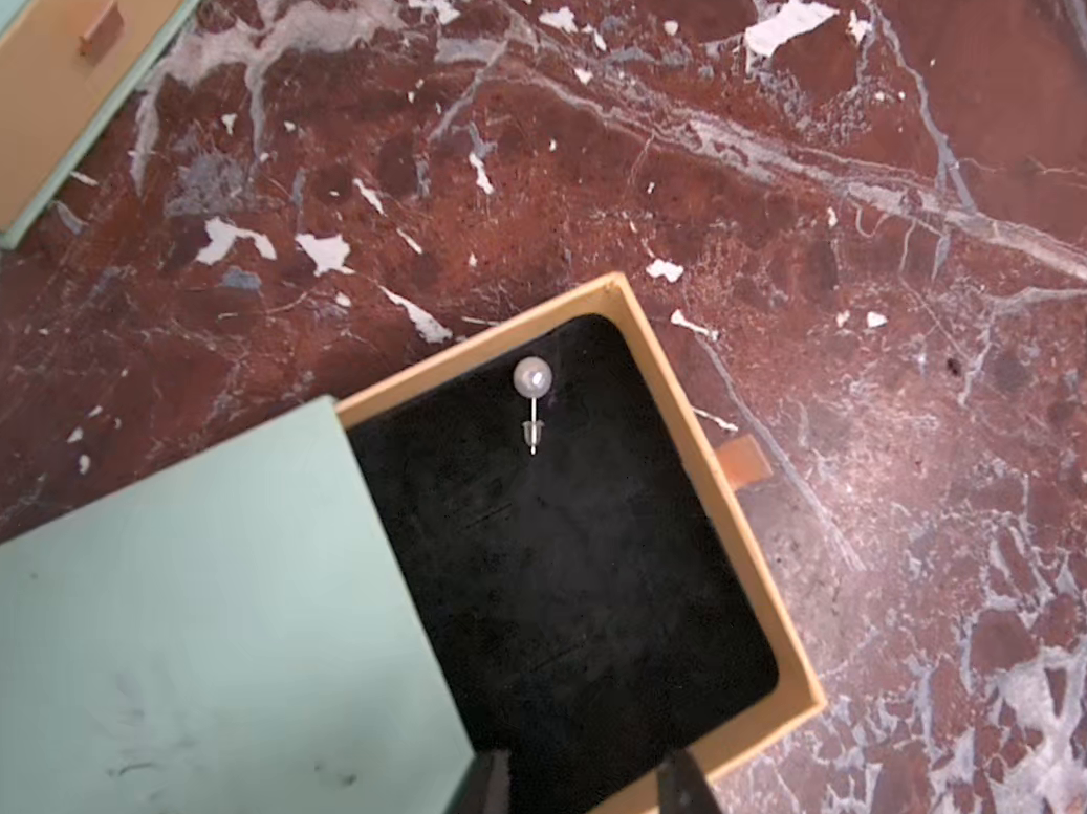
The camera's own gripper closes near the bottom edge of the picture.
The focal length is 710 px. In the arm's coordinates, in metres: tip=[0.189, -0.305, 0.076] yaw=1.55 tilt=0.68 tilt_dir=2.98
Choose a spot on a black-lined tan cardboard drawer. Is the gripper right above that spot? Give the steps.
Black-lined tan cardboard drawer: pixel (563, 581)
Going straight down, the gripper lands at: (557, 718)
Gap right in the picture ≈ 0.002 m
Gap up in the picture ≈ 0.024 m
Picture right, in the arm's axes = (cos(yaw), sin(yaw)) = (cos(1.55), sin(1.55)) = (0.021, 1.000)
Picture up, in the arm's axes = (-sin(yaw), cos(yaw)) = (-1.000, 0.021)
Move = gap right × picture right + gap up × picture up = 0.002 × (0.021, 1.000) + 0.024 × (-1.000, 0.021) = (-0.024, 0.003) m
Target = tip + move = (0.189, -0.305) + (-0.024, 0.003) = (0.165, -0.302) m
Length of the move = √((-0.024)² + 0.003²) = 0.024 m
Lined up (within 0.02 m)? 0.024 ≥ 0.02, so no
